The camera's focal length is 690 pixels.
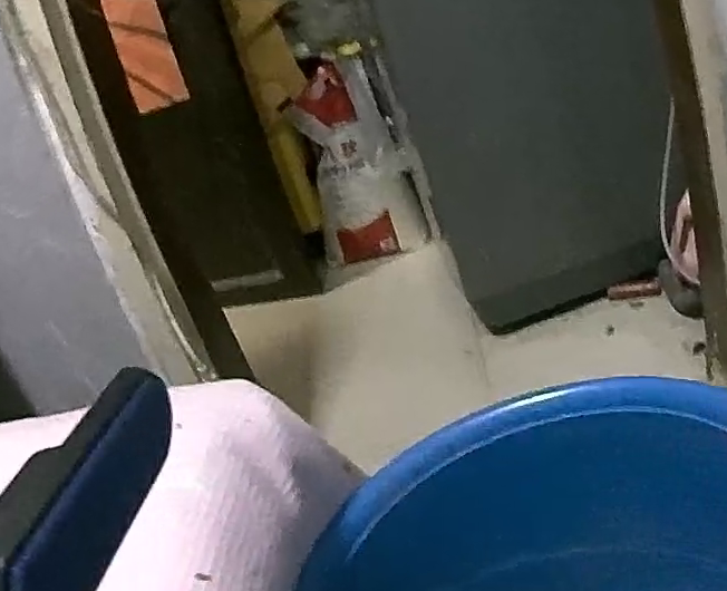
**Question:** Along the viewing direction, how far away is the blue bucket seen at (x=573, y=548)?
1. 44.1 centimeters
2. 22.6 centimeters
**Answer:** 1. 44.1 centimeters

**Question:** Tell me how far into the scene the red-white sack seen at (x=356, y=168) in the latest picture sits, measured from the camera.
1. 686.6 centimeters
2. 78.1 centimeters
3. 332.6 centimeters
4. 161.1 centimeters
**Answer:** 4. 161.1 centimeters

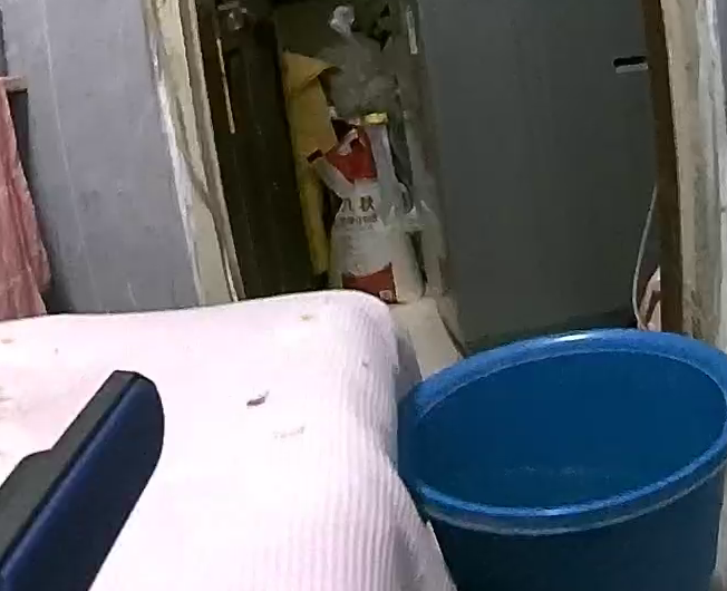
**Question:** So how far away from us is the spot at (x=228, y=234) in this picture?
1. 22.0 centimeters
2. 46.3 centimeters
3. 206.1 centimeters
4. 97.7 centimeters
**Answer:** 4. 97.7 centimeters

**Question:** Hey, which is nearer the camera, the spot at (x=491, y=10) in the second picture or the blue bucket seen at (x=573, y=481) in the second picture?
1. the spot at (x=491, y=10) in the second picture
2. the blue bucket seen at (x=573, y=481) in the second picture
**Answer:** 2. the blue bucket seen at (x=573, y=481) in the second picture

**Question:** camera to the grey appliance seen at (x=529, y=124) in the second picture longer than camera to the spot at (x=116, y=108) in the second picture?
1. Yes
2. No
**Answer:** 1. Yes

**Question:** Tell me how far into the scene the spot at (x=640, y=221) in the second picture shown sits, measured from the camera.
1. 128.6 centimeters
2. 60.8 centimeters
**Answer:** 1. 128.6 centimeters

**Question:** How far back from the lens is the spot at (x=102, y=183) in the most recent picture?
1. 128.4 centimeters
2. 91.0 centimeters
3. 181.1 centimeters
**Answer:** 2. 91.0 centimeters

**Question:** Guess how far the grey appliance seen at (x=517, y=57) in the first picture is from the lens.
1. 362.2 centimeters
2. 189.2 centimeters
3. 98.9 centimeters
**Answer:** 3. 98.9 centimeters

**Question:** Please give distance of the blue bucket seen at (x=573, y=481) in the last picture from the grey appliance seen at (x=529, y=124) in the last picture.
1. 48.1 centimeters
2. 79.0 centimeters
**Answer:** 2. 79.0 centimeters

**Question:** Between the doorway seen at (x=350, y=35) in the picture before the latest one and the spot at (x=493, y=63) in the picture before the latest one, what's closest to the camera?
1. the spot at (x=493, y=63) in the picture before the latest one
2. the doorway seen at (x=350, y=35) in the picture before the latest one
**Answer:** 1. the spot at (x=493, y=63) in the picture before the latest one

